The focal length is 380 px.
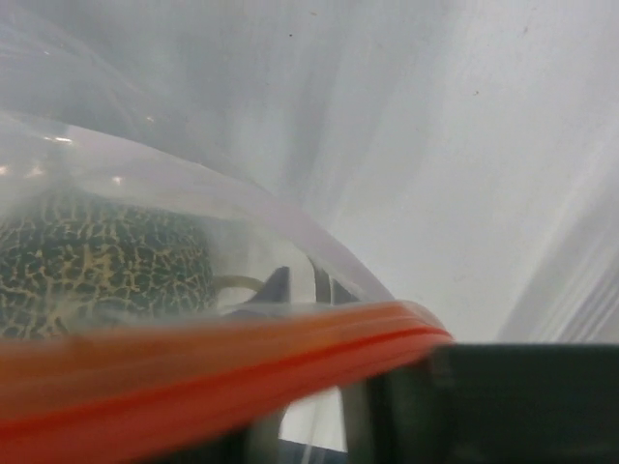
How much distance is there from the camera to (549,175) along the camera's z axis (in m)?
0.202

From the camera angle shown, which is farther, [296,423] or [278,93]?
[296,423]

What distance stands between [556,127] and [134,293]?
0.773ft

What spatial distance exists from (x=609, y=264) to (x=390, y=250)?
0.442 feet

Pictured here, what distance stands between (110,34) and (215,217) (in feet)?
0.347

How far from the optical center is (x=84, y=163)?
20.4 cm

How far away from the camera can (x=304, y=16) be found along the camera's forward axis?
179 millimetres

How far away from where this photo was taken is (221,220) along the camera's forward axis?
0.718ft

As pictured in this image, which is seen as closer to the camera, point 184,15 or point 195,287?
point 184,15

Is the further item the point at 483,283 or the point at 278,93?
the point at 483,283

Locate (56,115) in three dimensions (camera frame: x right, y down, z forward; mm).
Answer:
(-134, -61, 198)

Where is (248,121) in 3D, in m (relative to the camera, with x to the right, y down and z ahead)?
(-0.032, -0.059, 0.200)

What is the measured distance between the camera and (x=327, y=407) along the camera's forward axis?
0.282 metres

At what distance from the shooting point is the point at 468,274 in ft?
0.754

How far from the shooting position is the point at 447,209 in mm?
213

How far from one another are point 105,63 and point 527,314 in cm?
28.9

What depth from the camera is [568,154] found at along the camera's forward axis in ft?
0.647
